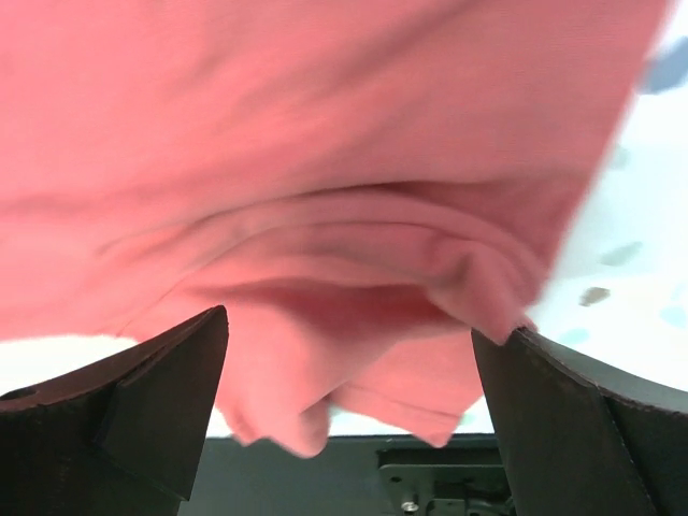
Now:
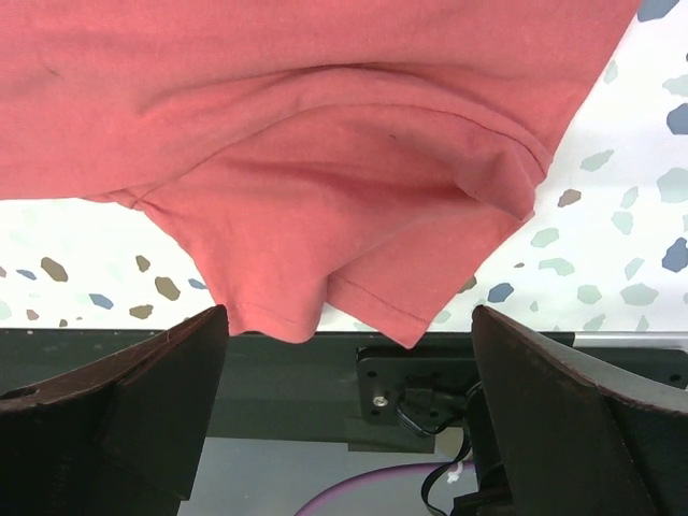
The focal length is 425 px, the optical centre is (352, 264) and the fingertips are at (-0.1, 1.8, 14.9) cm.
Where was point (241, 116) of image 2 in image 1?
[188, 250]
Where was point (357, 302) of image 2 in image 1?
[369, 404]
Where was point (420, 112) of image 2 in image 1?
[368, 226]
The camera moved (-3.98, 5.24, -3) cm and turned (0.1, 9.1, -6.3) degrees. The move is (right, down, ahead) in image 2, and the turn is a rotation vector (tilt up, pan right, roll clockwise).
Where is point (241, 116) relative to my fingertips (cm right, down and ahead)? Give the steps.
In image 1: (188, 250)
Lens distortion: small
With the camera's turn undone = (188, 250) rotated by (-0.1, -9.1, 6.3) degrees = (108, 226)
Shift in x = 108 - 241 = -133 px
Pixels from centre = 108 - 352 = -244 px
Depth = (focal length × move right - pixels from centre × move ahead) / shift = (425 × (-3.98) - (-244) × (-3)) / (-133) = (-1691.5 - 732) / (-133) = -2423.5 / (-133) = 18.2 cm
Right of the camera = (x - centre x) × depth / focal length = (241 - 352) × 18.2 / 425 = -4.8 cm
Down from the camera = (y - centre y) × depth / focal length = (116 - 264) × 18.2 / 425 = -6.3 cm
From the fingertips = (right, down, depth) - fingertips = (-4.8, -6.3, 18.2) - (-0.1, 1.8, 14.9) = (-4.7, -8.1, 3.3) cm
Between the fingers? no
